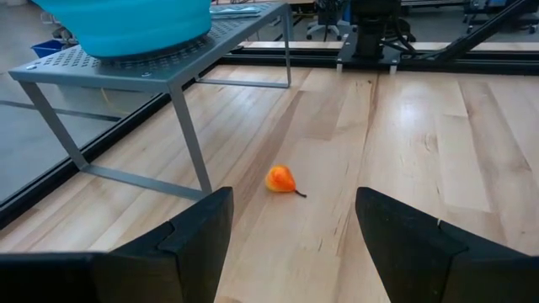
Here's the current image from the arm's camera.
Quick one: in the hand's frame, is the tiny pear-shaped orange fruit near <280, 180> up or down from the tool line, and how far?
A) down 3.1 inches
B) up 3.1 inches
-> A
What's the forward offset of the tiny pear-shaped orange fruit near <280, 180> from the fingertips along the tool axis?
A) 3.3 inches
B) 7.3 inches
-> B
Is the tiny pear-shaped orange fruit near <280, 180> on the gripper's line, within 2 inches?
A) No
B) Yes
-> A
